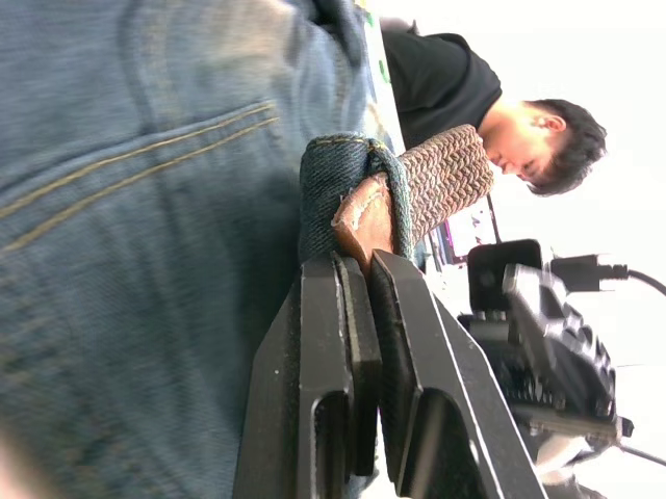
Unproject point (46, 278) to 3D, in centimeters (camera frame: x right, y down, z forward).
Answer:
(-5.5, 0.6, 8.0)

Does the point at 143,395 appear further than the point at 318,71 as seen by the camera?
No

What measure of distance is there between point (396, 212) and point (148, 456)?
0.084m

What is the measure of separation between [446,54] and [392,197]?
3.007 ft

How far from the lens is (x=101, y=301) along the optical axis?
0.090 meters

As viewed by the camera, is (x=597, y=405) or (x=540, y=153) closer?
(x=597, y=405)

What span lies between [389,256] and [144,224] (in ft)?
0.203

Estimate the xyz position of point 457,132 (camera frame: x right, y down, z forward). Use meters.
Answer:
(0.052, -0.047, 0.168)

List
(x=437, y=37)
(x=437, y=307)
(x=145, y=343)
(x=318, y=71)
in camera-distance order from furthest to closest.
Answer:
1. (x=437, y=37)
2. (x=318, y=71)
3. (x=145, y=343)
4. (x=437, y=307)

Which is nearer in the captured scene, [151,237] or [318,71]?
[151,237]

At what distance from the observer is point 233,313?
0.124m

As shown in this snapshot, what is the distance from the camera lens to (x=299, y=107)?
22.1cm

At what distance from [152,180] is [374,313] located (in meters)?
0.071

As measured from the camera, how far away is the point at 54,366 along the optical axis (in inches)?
3.12

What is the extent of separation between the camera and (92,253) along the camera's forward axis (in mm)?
90

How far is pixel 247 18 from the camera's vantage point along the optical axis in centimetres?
17.8

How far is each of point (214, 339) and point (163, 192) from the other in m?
0.043

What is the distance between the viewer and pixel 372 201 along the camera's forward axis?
102 millimetres

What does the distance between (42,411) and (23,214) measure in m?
0.037

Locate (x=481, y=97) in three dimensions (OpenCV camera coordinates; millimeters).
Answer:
(337, -335, 907)

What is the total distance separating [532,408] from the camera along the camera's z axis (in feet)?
0.521

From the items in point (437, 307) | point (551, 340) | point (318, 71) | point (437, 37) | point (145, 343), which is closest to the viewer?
point (437, 307)

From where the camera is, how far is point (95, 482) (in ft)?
0.271
